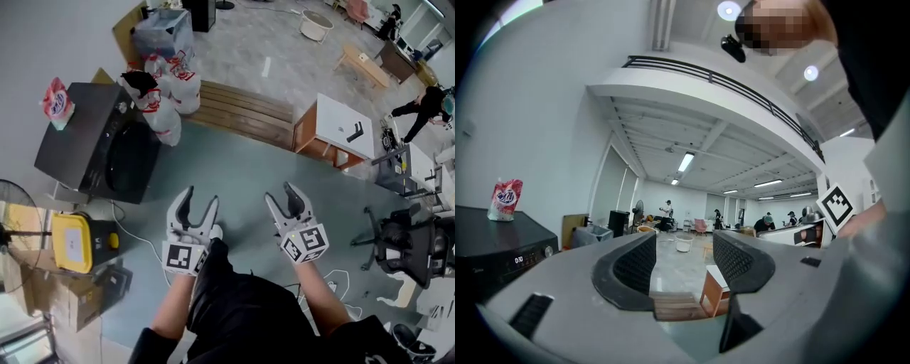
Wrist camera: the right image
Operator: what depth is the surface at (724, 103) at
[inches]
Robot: 44.5
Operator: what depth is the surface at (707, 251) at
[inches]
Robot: 121.2
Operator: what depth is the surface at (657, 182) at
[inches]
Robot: 232.6
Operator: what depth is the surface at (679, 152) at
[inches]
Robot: 118.2
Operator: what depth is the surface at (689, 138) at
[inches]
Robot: 89.6
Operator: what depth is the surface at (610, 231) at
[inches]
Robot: 61.7
